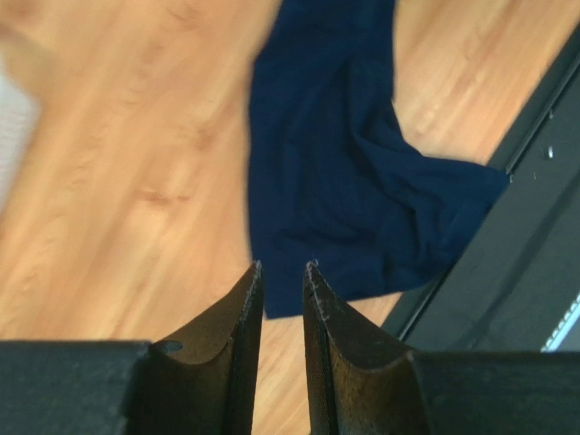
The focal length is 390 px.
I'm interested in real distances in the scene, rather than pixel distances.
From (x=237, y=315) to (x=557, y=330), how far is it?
42.4cm

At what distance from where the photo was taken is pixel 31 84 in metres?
0.46

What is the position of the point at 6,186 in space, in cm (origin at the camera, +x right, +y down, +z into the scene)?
(-33.8, -3.7, 46.0)

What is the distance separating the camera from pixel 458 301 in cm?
40.8

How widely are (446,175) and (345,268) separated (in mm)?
141

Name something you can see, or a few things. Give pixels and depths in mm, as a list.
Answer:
- navy t-shirt (338, 182): 416 mm

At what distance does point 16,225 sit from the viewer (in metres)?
0.46

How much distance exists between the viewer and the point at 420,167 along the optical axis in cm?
40.3

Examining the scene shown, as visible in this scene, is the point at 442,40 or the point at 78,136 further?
the point at 78,136

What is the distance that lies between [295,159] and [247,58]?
123 mm

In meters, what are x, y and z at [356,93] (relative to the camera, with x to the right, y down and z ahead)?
(0.069, -0.129, 0.410)

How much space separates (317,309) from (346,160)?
1.088ft

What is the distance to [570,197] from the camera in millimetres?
393

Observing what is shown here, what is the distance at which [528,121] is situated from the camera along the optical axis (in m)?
0.40

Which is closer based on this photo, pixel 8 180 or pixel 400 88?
pixel 400 88

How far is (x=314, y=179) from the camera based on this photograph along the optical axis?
0.42 metres

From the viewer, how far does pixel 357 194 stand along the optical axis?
415 millimetres
